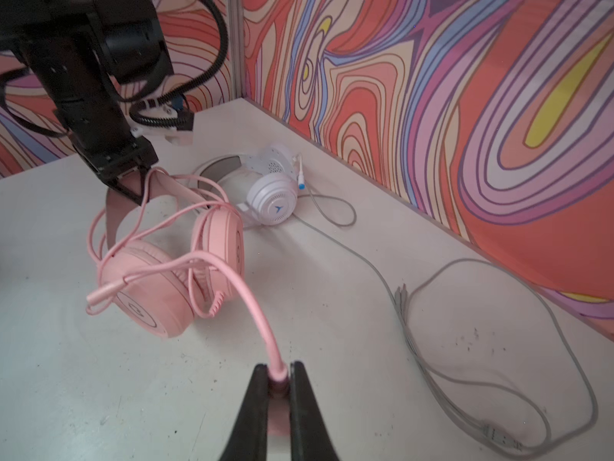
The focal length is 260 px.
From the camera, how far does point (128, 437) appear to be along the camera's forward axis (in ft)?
0.90

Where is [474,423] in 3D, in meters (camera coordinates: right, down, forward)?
(0.204, 0.222, 0.343)

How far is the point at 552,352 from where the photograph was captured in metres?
0.42

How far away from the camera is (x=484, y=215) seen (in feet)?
1.74

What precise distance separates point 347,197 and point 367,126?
16.9 cm

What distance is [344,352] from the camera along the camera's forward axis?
0.37 meters

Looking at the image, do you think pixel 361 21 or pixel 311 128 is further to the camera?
pixel 311 128

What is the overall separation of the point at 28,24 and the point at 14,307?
14.24 inches

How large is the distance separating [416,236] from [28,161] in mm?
886

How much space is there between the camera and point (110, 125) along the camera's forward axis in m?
0.27

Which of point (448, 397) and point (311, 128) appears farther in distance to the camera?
point (311, 128)

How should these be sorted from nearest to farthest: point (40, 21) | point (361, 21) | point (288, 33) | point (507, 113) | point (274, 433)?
point (274, 433) < point (40, 21) < point (507, 113) < point (361, 21) < point (288, 33)

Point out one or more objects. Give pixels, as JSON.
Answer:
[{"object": "pink cord", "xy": [245, 287]}, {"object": "grey cord", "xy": [372, 267]}]

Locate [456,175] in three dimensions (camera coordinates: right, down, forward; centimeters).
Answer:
(28.5, -10.0, 53.3)

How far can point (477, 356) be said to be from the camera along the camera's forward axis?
1.309ft

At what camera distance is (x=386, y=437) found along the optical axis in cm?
31.8

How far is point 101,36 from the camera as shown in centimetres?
21.9

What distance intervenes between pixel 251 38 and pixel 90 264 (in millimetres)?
703
